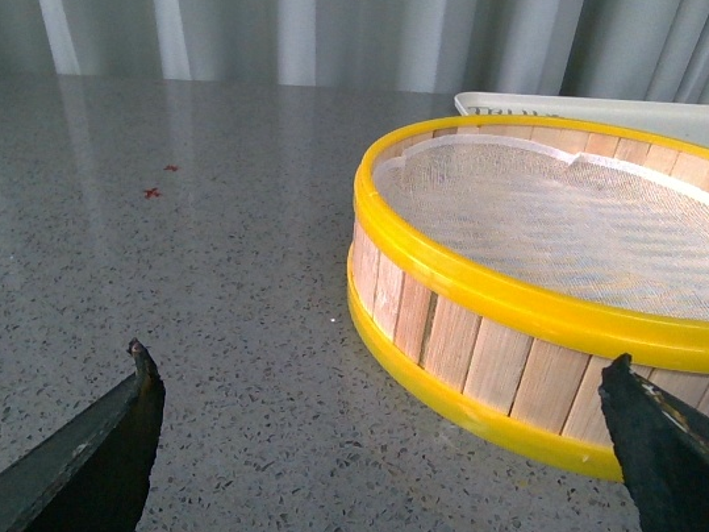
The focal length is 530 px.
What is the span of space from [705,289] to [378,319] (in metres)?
0.158

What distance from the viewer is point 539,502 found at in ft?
0.590

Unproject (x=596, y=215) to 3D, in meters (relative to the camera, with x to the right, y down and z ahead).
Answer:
(0.142, -0.030, 0.313)

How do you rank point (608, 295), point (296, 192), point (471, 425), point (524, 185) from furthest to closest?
point (296, 192)
point (524, 185)
point (608, 295)
point (471, 425)

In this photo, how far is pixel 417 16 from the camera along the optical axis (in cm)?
65.5

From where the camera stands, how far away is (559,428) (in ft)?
0.605

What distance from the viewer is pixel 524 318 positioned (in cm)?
17.0

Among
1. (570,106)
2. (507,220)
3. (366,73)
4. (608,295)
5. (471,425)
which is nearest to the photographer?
(471,425)

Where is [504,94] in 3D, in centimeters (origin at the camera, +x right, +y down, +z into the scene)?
(20.0, -22.9, 71.0)

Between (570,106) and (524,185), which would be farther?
(570,106)

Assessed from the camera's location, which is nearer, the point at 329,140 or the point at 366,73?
the point at 329,140

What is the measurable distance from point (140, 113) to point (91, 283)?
33.1 cm

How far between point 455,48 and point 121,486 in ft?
2.261

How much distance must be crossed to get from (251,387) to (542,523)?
0.117 metres

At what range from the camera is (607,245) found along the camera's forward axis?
28.2 centimetres

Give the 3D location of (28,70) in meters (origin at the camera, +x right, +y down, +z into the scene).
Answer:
(-0.434, -0.260, 0.676)

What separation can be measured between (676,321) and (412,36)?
597 mm

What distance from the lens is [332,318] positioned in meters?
0.259

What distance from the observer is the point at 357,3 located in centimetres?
65.4

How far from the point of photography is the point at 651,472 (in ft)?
0.289

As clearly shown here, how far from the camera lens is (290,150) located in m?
0.465

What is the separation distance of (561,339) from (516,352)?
1.7 centimetres

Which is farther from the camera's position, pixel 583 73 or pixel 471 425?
pixel 583 73
